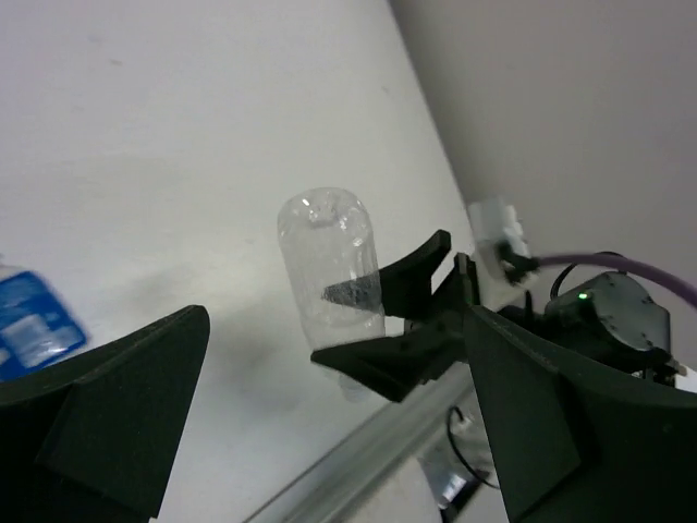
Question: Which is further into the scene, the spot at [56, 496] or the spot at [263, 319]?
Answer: spot at [263, 319]

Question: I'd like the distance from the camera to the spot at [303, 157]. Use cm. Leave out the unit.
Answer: 59

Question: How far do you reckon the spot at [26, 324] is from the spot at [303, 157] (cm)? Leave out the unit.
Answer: 38

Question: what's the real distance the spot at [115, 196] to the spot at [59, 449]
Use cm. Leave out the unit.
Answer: 40

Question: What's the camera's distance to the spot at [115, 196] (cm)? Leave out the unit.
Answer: 42

